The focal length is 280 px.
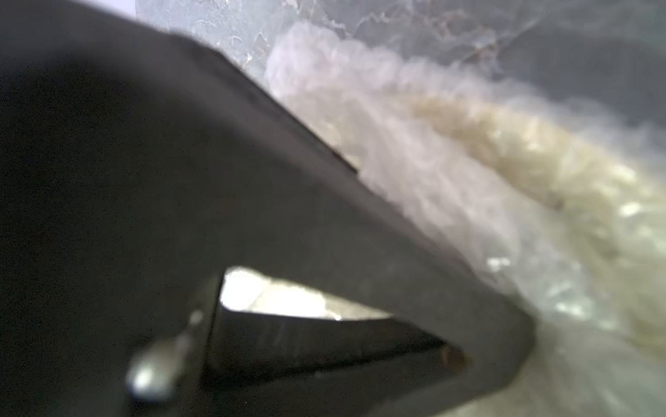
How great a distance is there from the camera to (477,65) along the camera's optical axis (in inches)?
2.53

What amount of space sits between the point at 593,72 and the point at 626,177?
0.02m

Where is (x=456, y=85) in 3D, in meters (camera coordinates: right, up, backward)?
(0.029, 0.027, -0.068)

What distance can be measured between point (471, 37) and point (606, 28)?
2.3 cm

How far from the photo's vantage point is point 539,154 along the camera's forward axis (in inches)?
2.29

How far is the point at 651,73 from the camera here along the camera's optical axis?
0.152 ft

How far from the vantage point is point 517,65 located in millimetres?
59

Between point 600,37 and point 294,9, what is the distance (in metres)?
0.10

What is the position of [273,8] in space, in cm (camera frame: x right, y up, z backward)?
(-2.6, 8.1, -12.1)

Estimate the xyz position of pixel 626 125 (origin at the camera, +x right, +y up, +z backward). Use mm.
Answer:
(49, 13, -49)

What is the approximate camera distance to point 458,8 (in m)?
0.07

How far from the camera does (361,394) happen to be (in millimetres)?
46

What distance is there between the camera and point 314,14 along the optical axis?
0.10 m

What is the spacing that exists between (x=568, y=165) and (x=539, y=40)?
0.02 m

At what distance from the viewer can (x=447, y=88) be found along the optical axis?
2.75 inches

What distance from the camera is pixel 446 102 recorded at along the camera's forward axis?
70mm
